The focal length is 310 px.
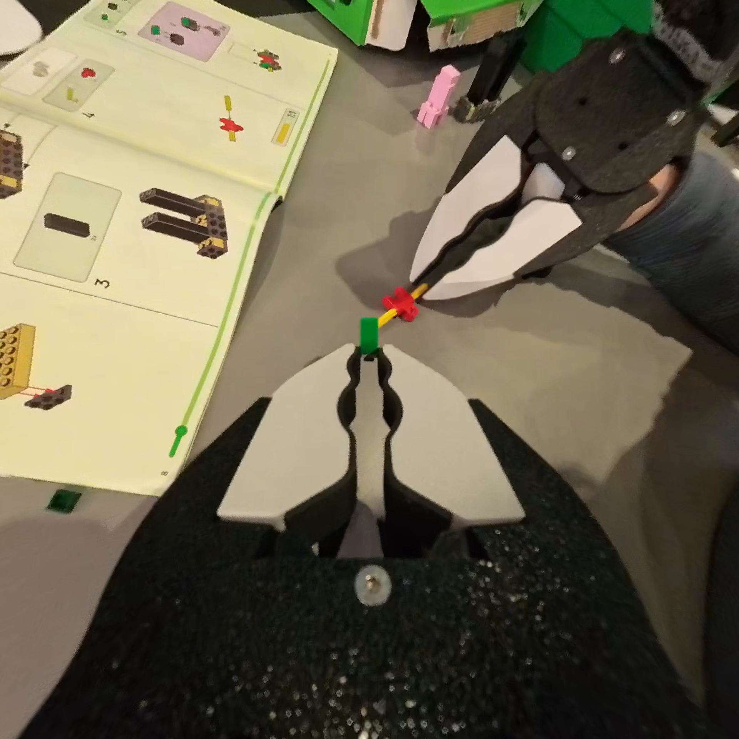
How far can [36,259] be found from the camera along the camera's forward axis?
151mm

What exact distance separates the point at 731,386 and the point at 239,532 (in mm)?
399

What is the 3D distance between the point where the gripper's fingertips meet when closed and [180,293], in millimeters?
108

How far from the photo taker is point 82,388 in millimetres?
140

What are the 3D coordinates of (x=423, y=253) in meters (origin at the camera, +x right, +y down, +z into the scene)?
(0.035, -0.075, 0.200)

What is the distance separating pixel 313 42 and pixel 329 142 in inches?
4.81

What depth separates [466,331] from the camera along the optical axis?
0.214 m

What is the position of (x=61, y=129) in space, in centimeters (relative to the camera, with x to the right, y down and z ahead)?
(-16.8, -13.1, 16.9)

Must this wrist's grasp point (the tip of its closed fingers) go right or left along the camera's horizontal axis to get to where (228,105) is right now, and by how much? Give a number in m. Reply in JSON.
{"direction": "left", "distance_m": 0.105}

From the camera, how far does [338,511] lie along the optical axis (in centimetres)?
7.2

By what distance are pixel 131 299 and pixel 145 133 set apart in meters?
0.126

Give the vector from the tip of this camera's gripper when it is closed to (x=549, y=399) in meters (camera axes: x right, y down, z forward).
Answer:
(0.122, 0.030, 0.067)

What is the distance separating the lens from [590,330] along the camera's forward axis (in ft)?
0.814

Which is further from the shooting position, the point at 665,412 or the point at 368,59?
the point at 368,59

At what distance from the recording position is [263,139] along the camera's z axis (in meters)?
0.227

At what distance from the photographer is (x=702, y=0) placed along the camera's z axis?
3.74 inches

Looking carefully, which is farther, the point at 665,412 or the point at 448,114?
the point at 448,114

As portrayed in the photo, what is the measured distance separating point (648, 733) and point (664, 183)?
26.4 cm

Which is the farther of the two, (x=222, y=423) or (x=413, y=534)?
(x=222, y=423)

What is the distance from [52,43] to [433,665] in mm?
376

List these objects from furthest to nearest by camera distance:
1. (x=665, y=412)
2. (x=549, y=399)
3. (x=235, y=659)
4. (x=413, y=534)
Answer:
(x=665, y=412)
(x=549, y=399)
(x=413, y=534)
(x=235, y=659)

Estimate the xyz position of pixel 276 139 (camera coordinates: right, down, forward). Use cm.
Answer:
(-6.9, -17.1, 23.0)

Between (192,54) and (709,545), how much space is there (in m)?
0.508

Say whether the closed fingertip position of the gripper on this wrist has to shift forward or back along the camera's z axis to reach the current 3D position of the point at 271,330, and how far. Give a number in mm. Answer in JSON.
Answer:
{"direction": "forward", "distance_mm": 32}

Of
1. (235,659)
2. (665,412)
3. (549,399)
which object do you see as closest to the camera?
(235,659)

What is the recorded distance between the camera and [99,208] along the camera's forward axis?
162mm

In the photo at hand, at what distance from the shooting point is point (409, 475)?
0.072m
